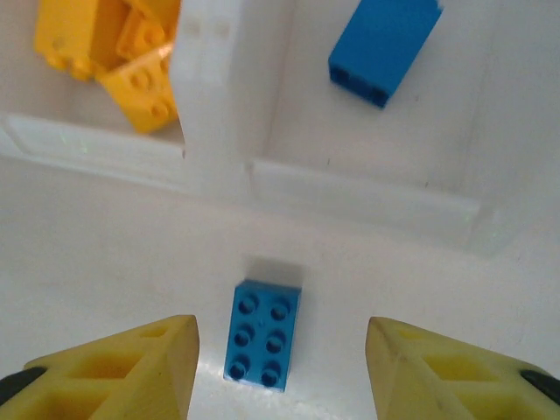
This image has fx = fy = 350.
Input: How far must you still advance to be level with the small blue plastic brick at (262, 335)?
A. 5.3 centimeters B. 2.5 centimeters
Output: A
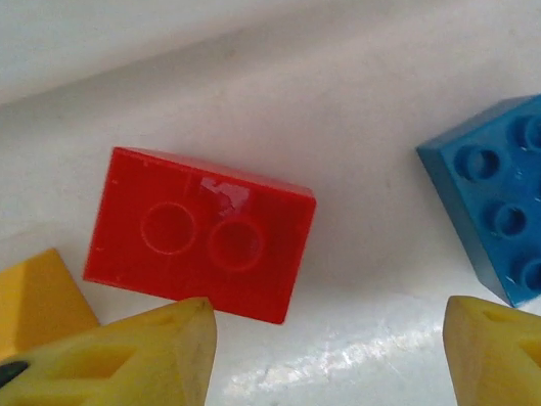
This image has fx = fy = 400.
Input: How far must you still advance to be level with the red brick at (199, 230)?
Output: 0.8 centimeters
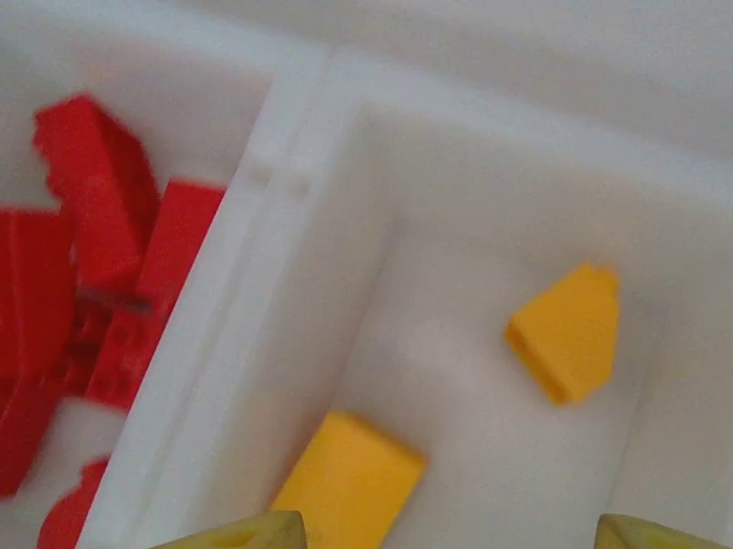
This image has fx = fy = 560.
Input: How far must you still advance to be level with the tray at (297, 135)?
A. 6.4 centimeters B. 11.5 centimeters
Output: A
